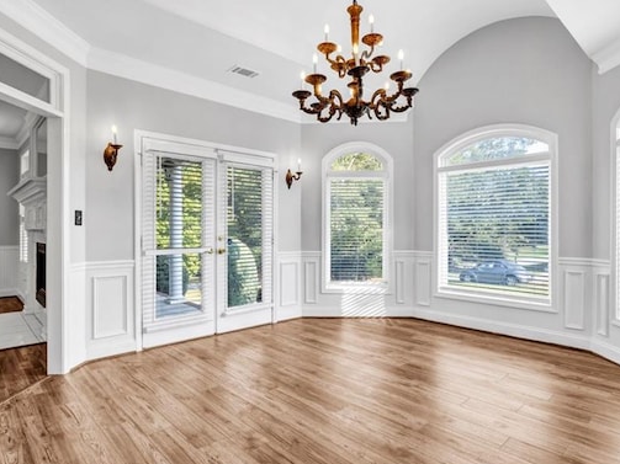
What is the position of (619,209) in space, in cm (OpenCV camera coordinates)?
(296, -21, 372)

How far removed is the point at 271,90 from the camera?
4.94 meters

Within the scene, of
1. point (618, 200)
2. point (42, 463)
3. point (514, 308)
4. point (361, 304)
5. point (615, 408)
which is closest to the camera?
point (42, 463)

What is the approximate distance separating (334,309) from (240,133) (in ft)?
9.04

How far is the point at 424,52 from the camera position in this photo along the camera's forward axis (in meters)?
4.89

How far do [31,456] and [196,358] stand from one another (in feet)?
5.65

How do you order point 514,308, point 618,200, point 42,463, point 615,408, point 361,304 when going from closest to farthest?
point 42,463 → point 615,408 → point 618,200 → point 514,308 → point 361,304

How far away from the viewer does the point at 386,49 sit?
4.46 m

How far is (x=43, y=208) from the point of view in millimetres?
4943

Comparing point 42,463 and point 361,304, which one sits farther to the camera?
point 361,304

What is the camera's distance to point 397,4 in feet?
12.4

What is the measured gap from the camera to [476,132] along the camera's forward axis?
486 cm

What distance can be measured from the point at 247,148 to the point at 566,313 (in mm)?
4170

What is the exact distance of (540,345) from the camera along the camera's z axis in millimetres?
4306

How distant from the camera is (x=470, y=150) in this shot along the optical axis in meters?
5.04

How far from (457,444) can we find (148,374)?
2563 mm

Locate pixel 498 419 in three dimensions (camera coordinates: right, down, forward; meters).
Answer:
(1.26, 1.25, 2.60)

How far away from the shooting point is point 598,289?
3.95m

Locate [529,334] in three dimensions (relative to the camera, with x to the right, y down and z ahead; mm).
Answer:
(2531, 1180, 4494)

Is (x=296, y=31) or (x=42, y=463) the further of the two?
(x=296, y=31)

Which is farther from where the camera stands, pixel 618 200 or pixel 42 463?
pixel 618 200

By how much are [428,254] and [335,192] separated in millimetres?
1570

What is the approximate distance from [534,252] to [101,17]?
4982 mm
